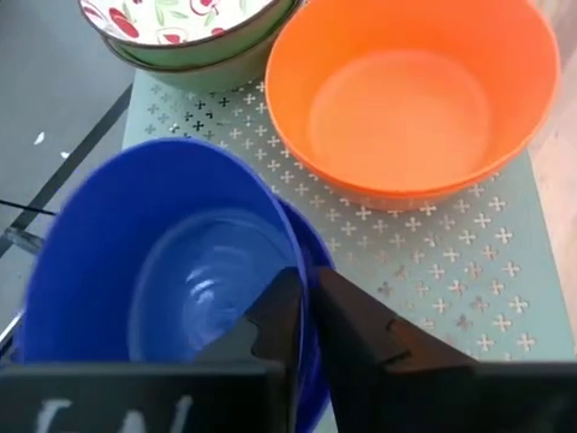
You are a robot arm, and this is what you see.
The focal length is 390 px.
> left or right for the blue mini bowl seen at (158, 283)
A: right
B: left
B
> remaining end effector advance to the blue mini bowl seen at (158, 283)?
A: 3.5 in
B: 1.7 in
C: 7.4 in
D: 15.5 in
B
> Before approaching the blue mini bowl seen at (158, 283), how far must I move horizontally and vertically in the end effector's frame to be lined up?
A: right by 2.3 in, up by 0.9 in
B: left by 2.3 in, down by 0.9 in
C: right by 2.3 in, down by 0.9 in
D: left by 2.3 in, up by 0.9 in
B
